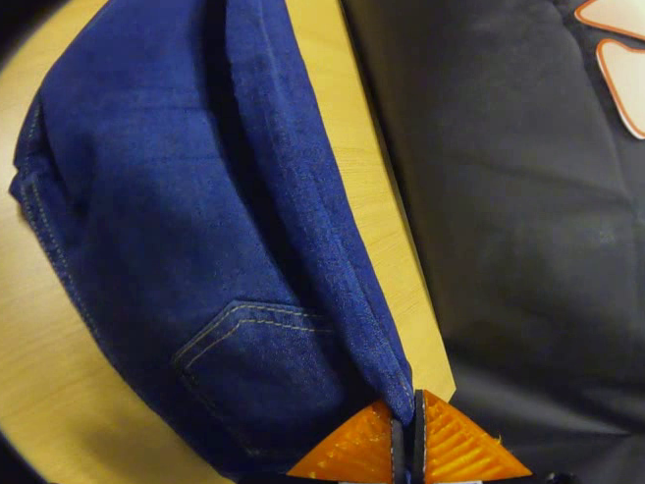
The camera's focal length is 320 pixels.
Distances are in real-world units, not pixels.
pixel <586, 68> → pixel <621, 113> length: 78 mm.
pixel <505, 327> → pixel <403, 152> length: 350 mm.
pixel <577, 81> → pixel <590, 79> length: 19 mm.
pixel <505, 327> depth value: 413 mm.
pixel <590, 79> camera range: 223 mm.
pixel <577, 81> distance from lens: 236 mm.
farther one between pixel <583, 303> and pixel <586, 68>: Pixel <583, 303>.
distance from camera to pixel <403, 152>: 440 mm.
